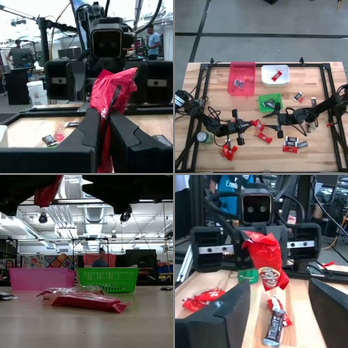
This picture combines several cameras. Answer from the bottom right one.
Question: Depth estimate for the dark black-and-silver wrapped candy @ 273,328, please. Measure in millimetres. A rough figure will do.
Answer: 317 mm

Question: Depth estimate for the point at 325,295, please. Measure in millimetres. A rough figure will do.
Answer: 82 mm

Question: Depth estimate for the flat red wrapped candy @ 204,298, please. Measure in millimetres. A rough figure will do.
Answer: 374 mm

